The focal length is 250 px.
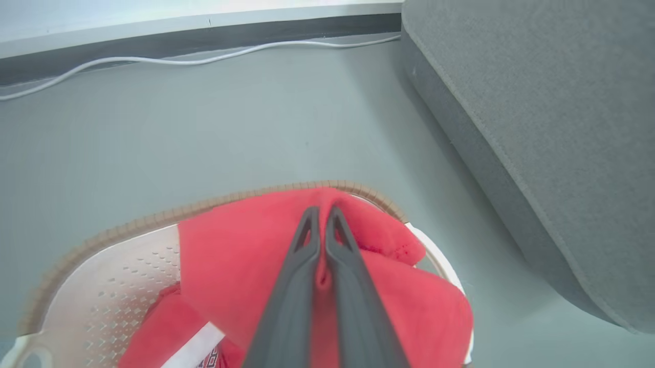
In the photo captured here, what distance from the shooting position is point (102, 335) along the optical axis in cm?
22.4

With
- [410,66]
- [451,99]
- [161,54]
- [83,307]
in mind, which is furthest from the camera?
[161,54]

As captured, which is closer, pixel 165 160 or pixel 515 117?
pixel 515 117

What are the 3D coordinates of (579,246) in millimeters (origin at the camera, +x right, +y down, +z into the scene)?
(263, 54, 253)

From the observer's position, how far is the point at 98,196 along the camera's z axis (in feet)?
1.077

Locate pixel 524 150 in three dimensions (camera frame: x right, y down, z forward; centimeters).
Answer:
(22.0, -5.0, 27.7)

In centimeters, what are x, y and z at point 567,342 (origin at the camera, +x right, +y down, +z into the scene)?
(39.7, 24.8, 39.4)

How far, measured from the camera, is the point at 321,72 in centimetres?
50.2

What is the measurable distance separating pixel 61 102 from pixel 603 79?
676 mm

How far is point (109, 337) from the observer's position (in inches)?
9.13

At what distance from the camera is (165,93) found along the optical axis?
0.406 m

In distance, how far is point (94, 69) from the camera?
393 mm

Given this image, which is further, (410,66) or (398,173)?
(398,173)

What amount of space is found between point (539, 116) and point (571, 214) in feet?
0.357

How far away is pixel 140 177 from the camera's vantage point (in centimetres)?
35.0

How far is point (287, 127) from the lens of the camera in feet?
1.431

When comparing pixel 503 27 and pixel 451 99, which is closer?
pixel 503 27

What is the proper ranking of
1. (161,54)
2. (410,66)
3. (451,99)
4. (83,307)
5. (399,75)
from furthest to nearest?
1. (399,75)
2. (161,54)
3. (410,66)
4. (451,99)
5. (83,307)

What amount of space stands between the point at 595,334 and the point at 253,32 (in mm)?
843

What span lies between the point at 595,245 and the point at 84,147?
0.647 meters

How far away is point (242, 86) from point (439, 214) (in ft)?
1.370

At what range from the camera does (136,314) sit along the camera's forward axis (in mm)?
265

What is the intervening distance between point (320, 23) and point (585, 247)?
0.581 m
